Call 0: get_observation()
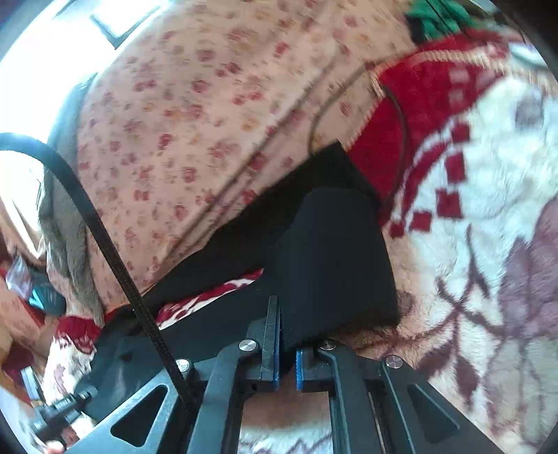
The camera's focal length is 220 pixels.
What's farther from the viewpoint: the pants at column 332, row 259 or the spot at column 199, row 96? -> The spot at column 199, row 96 sits farther back.
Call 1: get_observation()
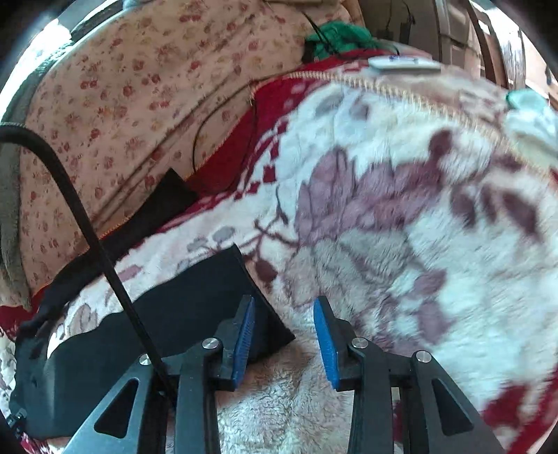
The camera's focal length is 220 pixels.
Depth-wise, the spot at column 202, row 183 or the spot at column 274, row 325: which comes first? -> The spot at column 274, row 325 is in front.
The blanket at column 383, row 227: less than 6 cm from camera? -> No
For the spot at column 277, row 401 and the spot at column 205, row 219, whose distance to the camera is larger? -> The spot at column 205, row 219 is the farther one.
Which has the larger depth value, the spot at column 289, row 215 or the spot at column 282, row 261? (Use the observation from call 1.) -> The spot at column 289, row 215, it's more distant.
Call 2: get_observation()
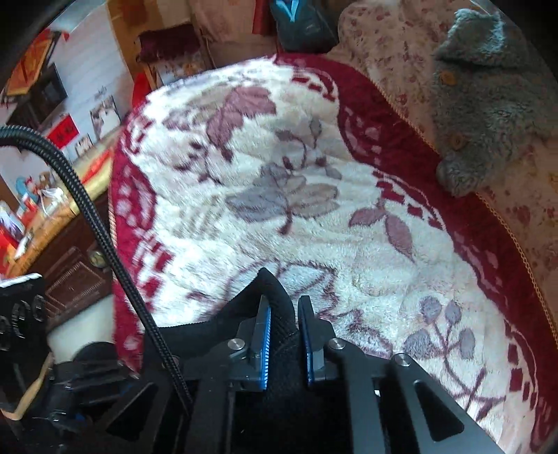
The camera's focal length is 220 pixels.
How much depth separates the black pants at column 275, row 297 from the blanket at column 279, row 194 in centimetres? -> The gap is 11.9 cm.
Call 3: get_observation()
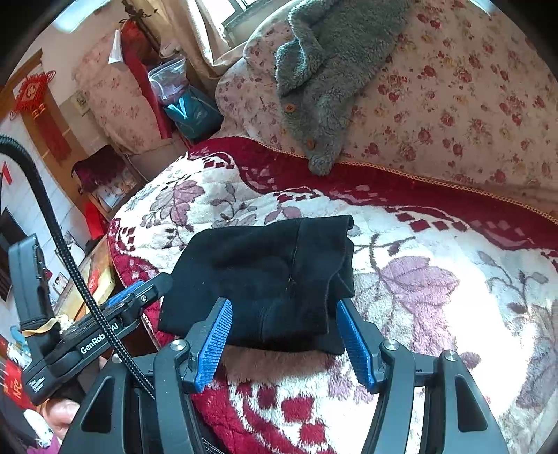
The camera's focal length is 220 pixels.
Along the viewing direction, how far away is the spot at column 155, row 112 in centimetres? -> The camera is 71.6 cm from the spot at column 155, row 112.
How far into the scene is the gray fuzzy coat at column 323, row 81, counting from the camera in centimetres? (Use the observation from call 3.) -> About 34.4 cm from the camera.
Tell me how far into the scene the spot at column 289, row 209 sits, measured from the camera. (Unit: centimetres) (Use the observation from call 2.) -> That's 21.8 cm.
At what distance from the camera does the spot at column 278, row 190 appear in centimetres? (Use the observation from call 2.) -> Roughly 25.2 cm from the viewpoint.
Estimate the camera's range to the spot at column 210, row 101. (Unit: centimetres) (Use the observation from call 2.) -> It's about 26.4 cm away.
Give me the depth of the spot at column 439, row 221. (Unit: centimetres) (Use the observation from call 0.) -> Approximately 14.6 cm.
